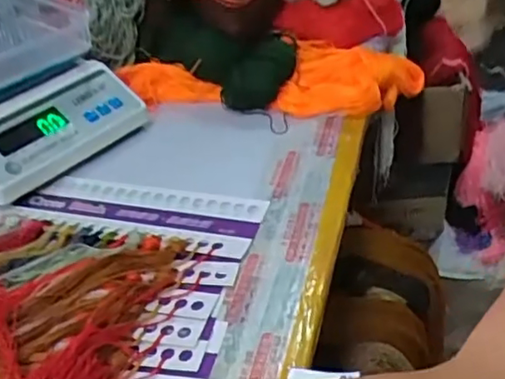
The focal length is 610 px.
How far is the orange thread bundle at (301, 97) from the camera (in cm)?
70.3
